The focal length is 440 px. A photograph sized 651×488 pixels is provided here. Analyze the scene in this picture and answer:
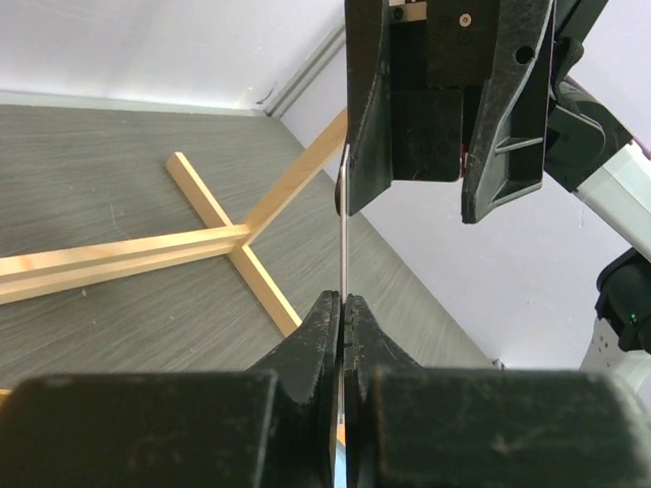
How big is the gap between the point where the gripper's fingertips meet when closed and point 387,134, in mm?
117

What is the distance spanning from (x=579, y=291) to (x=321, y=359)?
0.903 meters

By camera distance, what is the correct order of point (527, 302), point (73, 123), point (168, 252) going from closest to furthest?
point (168, 252) → point (73, 123) → point (527, 302)

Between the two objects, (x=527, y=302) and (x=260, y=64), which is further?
(x=527, y=302)

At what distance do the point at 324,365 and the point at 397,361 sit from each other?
0.014m

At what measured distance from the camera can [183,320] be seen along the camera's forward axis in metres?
0.415

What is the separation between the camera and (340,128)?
1.445 ft

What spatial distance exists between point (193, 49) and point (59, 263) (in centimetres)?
42.8

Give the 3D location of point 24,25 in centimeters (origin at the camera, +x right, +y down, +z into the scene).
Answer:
(-28.0, -20.4, 42.2)

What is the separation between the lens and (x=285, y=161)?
2.676ft

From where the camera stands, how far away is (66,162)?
443mm

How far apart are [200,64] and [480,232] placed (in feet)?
1.946

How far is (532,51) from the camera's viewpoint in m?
0.180

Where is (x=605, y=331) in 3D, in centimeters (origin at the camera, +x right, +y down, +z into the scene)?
(30.9, 9.7, 46.6)

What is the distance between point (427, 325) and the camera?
2.603ft

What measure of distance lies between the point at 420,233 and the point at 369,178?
0.724 m

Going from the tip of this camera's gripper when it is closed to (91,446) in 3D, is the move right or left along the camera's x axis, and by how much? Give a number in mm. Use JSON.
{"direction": "left", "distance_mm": 21}

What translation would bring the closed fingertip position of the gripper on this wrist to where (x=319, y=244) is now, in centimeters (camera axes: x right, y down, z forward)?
(-1.3, -1.8, 55.2)

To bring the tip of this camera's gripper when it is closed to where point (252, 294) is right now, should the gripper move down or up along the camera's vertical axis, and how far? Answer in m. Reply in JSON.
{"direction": "down", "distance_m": 0.039}

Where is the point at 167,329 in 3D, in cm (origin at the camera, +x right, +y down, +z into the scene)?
(-14.0, 7.6, 39.6)

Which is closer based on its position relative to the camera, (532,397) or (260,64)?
(532,397)

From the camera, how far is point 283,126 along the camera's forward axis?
3.057 ft

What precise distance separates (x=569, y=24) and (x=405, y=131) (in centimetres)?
13.6

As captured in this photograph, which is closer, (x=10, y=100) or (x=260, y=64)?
(x=10, y=100)

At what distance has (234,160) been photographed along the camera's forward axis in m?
0.684

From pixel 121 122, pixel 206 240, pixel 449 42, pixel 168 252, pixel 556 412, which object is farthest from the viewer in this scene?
pixel 121 122

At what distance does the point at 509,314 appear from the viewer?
0.893 m
